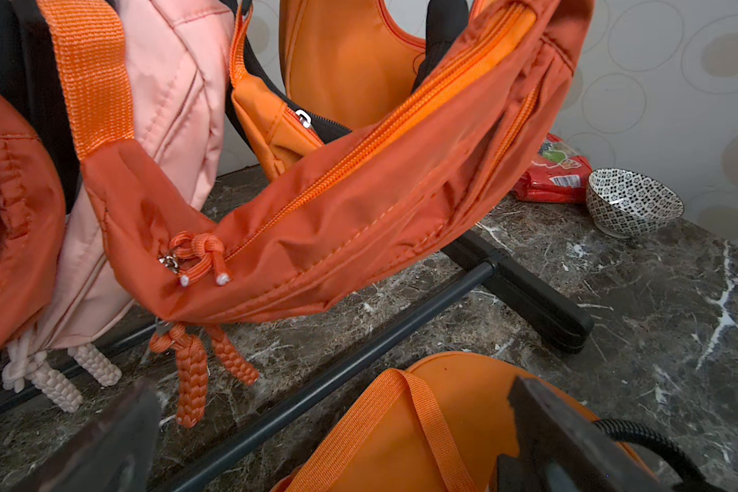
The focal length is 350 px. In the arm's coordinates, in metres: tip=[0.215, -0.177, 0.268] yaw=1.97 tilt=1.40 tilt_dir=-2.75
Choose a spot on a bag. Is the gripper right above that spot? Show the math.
Bag: pixel (462, 409)
Going straight down, the gripper lands: below the image
Gap right in the image ≈ 0.124 m
Gap up in the image ≈ 0.109 m
Image right, in the arm's axes = (cos(yaw), sin(yaw)) = (cos(1.97), sin(1.97)) = (-0.389, 0.921)
Image up, in the arm's axes = (-sin(yaw), cos(yaw)) = (-0.921, -0.389)
Move = gap right · image right + gap up · image up = 0.124 · (-0.389, 0.921) + 0.109 · (-0.921, -0.389) = (-0.149, 0.072) m
New position = tip + move = (0.215, -0.177) + (-0.149, 0.072) = (0.066, -0.105) m
Distance to move = √((-0.149)² + 0.072²) = 0.165 m
Lined up (within 0.02 m)? 0.165 ≥ 0.02, so no
